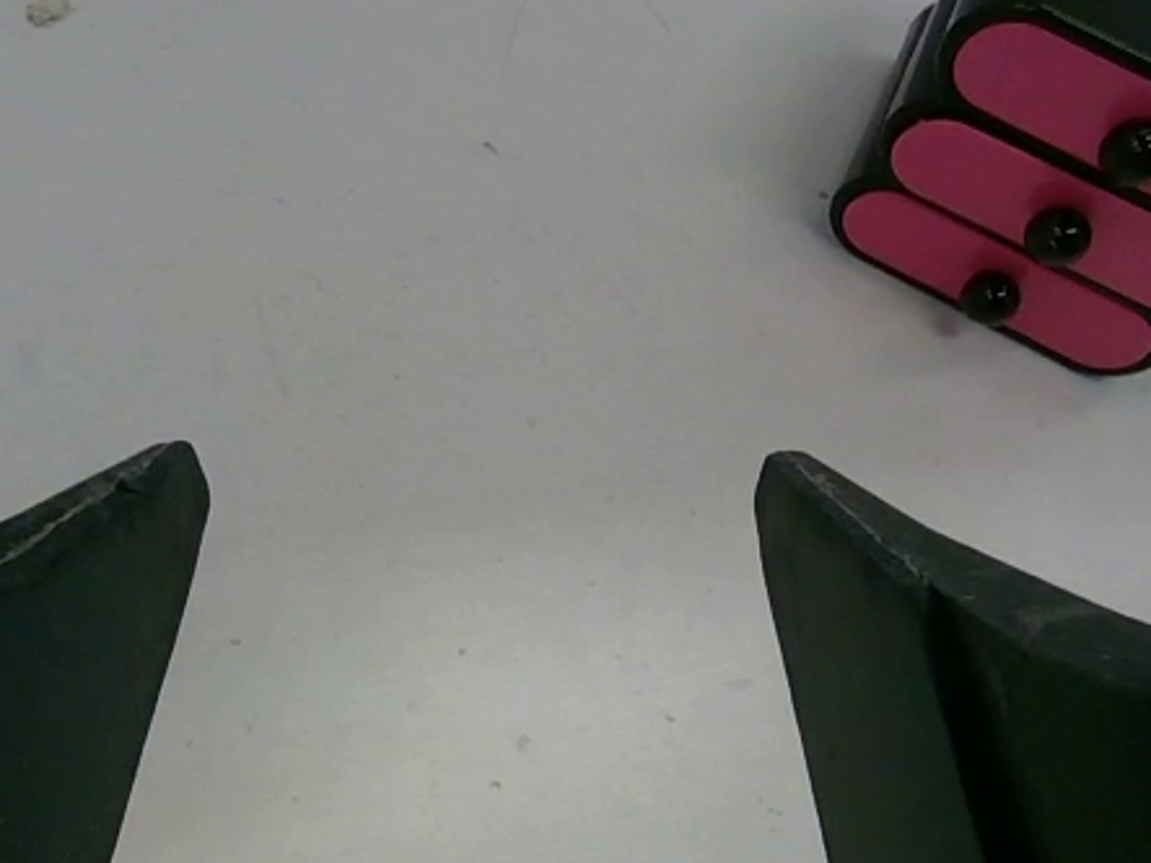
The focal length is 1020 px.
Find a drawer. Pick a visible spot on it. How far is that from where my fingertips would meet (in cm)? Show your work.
Where the fingertips would meet: pixel (475, 472), depth ~ 14.9 cm
Drawer: pixel (960, 167), depth ~ 51.2 cm
Forward = object depth - fingertip depth = 51.2 - 14.9 = 36.3 cm
Right of the fingertips ~ 23.2 cm
Down from the fingertips ~ -11.3 cm
Straight-line distance = sqrt(forward**2 + right**2 + down**2) = sqrt(36.3**2 + 23.2**2 + (-11.3)**2) = 44.5 cm
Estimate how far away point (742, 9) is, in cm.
69.8
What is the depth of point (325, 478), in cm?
46.7
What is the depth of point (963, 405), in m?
0.556
